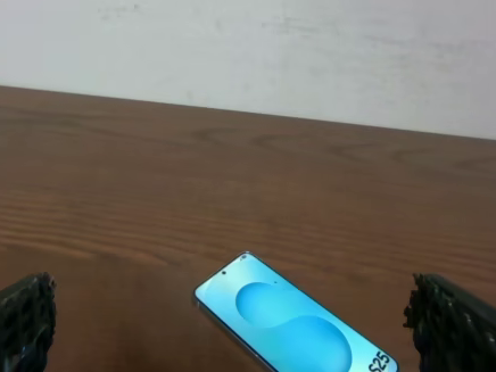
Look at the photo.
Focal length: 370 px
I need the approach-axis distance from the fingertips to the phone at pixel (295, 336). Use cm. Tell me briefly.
11.3 centimeters in the pointing direction.
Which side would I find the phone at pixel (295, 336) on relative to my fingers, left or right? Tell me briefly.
Hmm, right.
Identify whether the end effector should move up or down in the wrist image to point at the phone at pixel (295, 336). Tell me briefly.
Camera frame says down.
